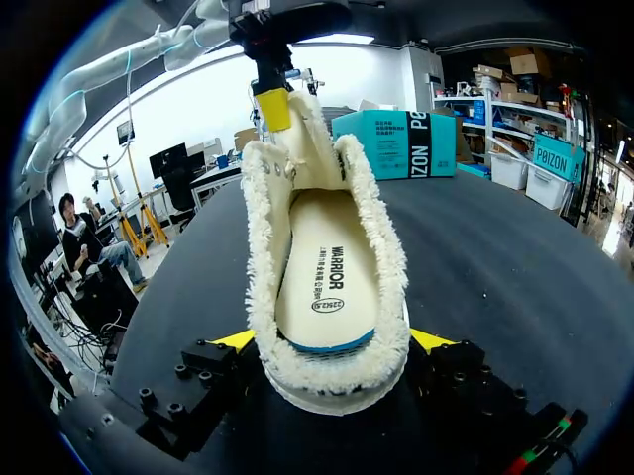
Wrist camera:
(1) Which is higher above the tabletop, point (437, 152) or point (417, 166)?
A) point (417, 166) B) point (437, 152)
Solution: B)
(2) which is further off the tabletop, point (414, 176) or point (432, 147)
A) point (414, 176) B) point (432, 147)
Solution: B)
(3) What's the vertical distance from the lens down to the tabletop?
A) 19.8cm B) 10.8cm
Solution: B)
